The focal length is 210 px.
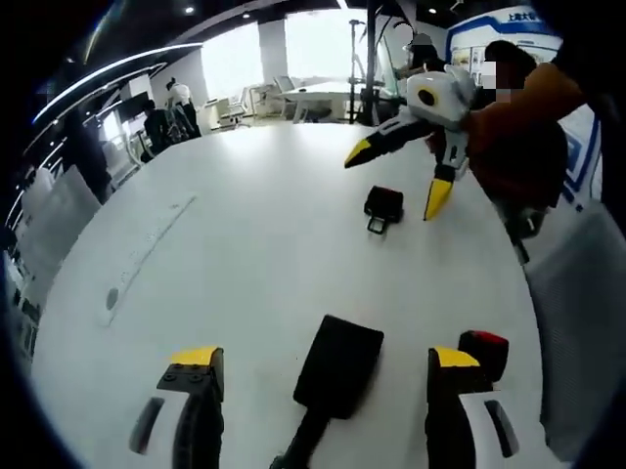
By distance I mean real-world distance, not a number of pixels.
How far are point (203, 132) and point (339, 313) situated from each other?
462.6 cm

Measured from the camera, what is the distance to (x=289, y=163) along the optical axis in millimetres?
399

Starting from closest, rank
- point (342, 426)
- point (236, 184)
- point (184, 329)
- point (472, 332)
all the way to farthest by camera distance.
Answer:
point (342, 426) → point (472, 332) → point (184, 329) → point (236, 184)

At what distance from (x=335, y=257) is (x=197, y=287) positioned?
17.1cm

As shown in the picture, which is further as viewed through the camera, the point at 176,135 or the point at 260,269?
the point at 176,135

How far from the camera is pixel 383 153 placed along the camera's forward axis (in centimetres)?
24.5

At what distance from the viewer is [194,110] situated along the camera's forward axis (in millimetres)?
2358

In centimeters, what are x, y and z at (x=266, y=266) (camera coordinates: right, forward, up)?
(-6.5, 23.1, -1.8)

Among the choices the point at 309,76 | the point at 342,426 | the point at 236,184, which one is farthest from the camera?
the point at 309,76

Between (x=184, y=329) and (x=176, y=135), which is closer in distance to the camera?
(x=184, y=329)

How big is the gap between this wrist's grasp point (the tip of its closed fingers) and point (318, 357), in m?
0.030

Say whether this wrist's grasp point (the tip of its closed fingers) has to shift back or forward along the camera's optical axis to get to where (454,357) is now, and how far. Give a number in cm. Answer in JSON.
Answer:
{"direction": "back", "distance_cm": 3.4}

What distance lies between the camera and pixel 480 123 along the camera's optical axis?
0.182 metres

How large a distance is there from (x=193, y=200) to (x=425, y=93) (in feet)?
1.386

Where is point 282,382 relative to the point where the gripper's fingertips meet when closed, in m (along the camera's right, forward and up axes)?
(-0.039, 0.033, -0.054)

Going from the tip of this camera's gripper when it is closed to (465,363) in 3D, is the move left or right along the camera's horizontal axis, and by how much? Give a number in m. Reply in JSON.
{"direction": "right", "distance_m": 0.066}

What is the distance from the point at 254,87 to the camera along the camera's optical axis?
3278mm

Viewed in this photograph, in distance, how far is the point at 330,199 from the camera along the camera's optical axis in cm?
30.7

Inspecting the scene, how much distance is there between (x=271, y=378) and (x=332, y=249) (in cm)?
15.5

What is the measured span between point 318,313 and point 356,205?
0.171 m

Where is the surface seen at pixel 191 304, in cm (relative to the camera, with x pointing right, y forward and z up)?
(-15.2, 19.8, -6.2)

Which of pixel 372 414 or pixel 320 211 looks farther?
pixel 320 211

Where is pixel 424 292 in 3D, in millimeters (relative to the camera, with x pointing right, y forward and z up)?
(107, 199, -44)

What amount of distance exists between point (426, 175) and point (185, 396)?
17.89 inches

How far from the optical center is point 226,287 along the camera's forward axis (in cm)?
21.3

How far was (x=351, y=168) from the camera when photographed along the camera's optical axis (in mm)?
372

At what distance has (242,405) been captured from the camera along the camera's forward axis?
132 mm
